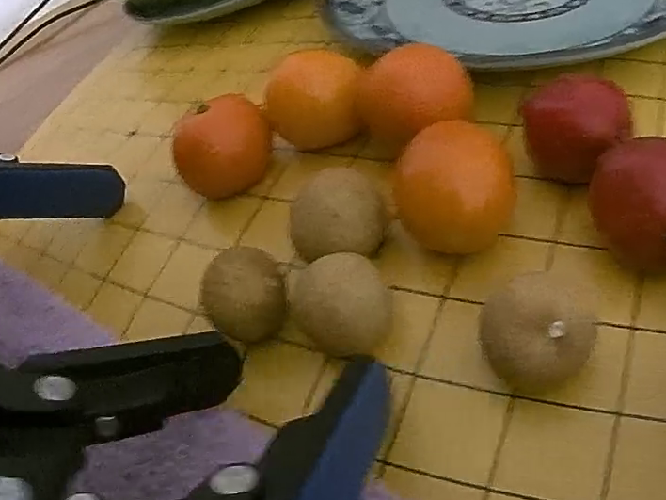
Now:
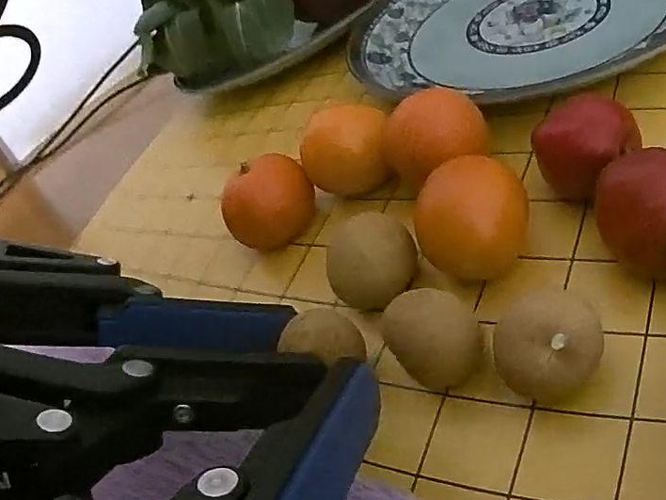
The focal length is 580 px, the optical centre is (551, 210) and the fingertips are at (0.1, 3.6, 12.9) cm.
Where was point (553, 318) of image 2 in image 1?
[546, 304]
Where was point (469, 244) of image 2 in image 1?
[456, 217]
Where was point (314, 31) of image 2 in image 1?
out of view
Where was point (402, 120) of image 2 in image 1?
[383, 75]
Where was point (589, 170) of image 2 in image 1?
[585, 153]
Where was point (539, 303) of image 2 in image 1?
[530, 287]
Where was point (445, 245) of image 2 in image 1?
[429, 215]
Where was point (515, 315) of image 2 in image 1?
[503, 298]
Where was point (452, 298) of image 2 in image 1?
[424, 271]
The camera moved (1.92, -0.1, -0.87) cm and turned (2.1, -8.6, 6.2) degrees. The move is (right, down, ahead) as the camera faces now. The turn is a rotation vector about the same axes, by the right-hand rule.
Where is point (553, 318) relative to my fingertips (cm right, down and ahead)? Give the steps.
Match in image 1: (546, 304)
Lens distortion: small
Corrected for the turn = (546, 304) rotated by (-2.1, 8.6, -6.2) degrees = (645, 322)
Disparity in x = 645 - 553 = 92 px
Pixels from centre = 645 - 551 = 94 px
Depth = (focal length * move right - pixels from centre * move ahead) / disparity = (580 * 1.92 - 94 * (-0.87)) / 92 = (1113.6 - (-81.78)) / 92 = 1195.38 / 92 = 13.0 cm
Right of the camera = (x - centre x) * depth / focal length = (553 - 551) * 13.0 / 580 = 0.0 cm
Down from the camera = (y - centre y) * depth / focal length = (318 - 210) * 13.0 / 580 = 2.4 cm
Offset = (right, down, depth) - fingertips = (0.0, 2.4, 13.0) - (0.1, 3.6, 12.9) = (-0.1, -1.2, 0.1) cm
Would closing now pinch that exact spot? maybe
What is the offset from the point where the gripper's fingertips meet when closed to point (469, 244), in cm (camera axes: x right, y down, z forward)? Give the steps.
Match in image 1: (456, 217)
Lens distortion: small
Corrected for the turn = (456, 217) rotated by (-2.1, 8.6, -6.2) degrees = (546, 243)
Disparity in x = 546 - 469 = 77 px
Pixels from centre = 546 - 551 = -5 px
Depth = (focal length * move right - pixels from centre * move ahead) / disparity = (580 * 1.92 - (-5) * (-0.87)) / 77 = (1113.6 - 4.35) / 77 = 1109.25 / 77 = 14.4 cm
Right of the camera = (x - centre x) * depth / focal length = (469 - 551) * 14.4 / 580 = -2.0 cm
Down from the camera = (y - centre y) * depth / focal length = (244 - 210) * 14.4 / 580 = 0.8 cm
Offset = (right, down, depth) - fingertips = (-2.0, 0.8, 14.4) - (0.1, 3.6, 12.9) = (-2.1, -2.8, 1.5) cm
Would closing now pinch that exact spot? no
